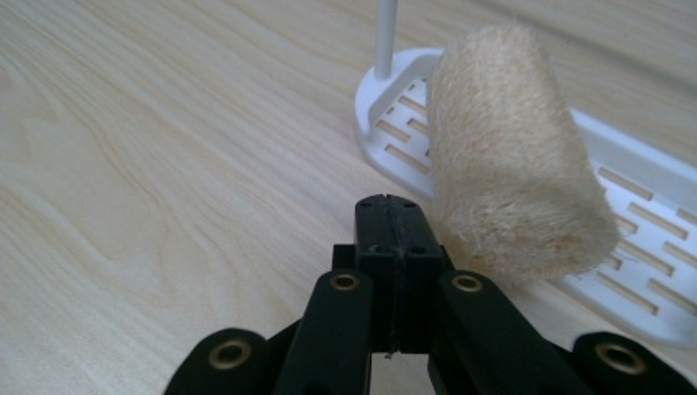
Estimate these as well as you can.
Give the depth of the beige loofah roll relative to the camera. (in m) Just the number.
0.097
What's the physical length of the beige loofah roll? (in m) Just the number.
0.085
